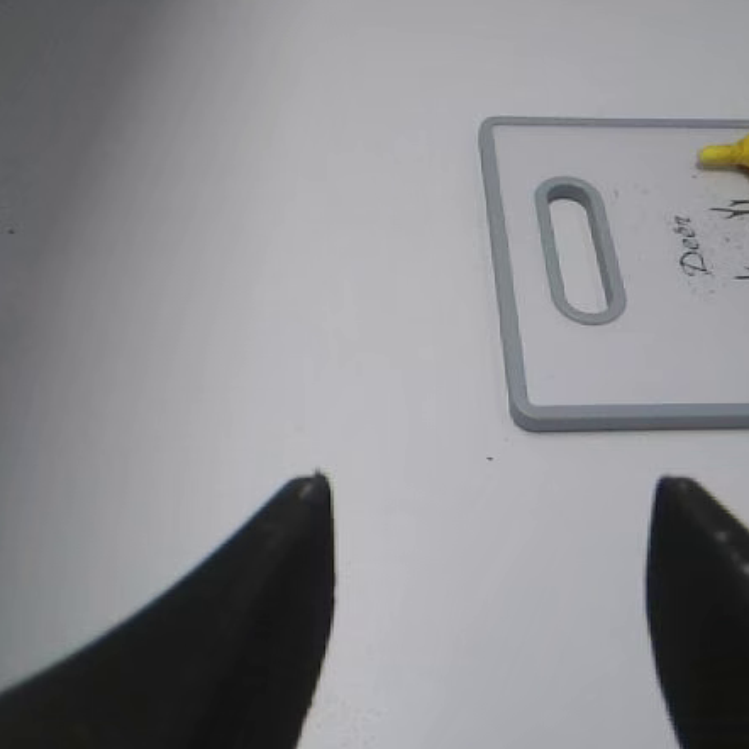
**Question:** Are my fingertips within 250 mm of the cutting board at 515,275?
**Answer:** no

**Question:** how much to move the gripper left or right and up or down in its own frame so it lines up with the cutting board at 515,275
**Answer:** 17 mm to the right, 63 mm down

